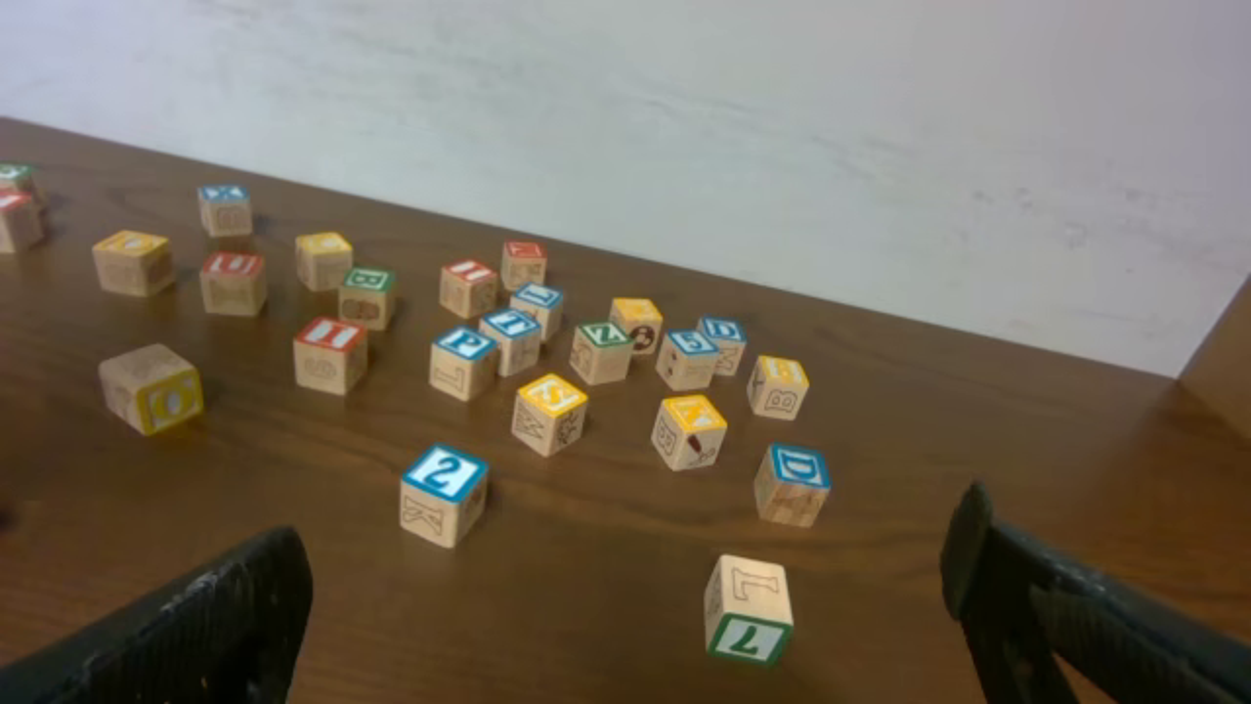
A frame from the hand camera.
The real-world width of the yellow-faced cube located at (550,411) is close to 0.044 m.
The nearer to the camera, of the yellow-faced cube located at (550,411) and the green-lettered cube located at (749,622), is the green-lettered cube.
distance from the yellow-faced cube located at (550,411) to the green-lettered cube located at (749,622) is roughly 0.146 m
